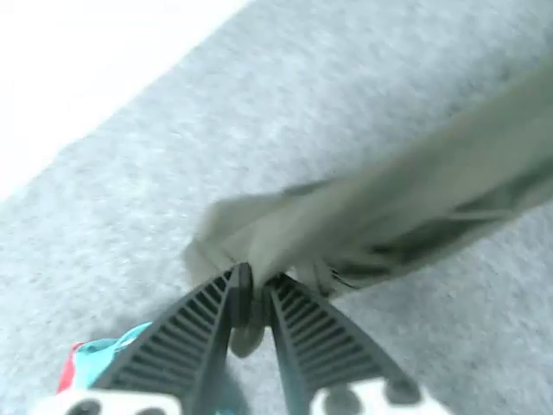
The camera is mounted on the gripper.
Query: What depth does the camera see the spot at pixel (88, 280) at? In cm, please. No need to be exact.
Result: Around 41 centimeters
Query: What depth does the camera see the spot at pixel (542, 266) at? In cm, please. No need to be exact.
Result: Around 30 centimeters
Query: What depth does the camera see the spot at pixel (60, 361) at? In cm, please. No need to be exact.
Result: Around 39 centimeters
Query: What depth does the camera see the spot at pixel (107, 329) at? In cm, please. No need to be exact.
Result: Around 38 centimeters
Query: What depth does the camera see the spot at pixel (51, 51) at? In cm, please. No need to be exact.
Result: Around 39 centimeters
